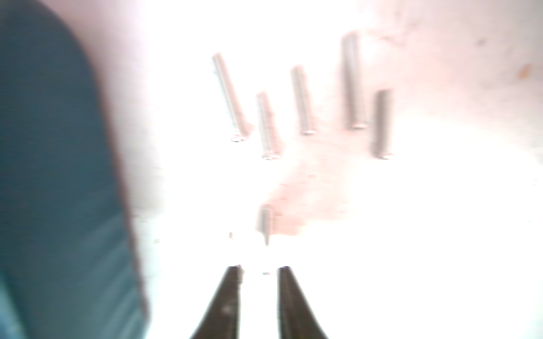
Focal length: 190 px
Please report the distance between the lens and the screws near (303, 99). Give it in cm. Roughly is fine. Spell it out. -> Ten centimetres.
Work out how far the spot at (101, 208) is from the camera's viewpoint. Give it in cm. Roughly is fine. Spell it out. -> Ten centimetres.
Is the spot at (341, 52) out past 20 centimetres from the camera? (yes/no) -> No.
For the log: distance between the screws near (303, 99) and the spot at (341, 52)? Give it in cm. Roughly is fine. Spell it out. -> Three centimetres.
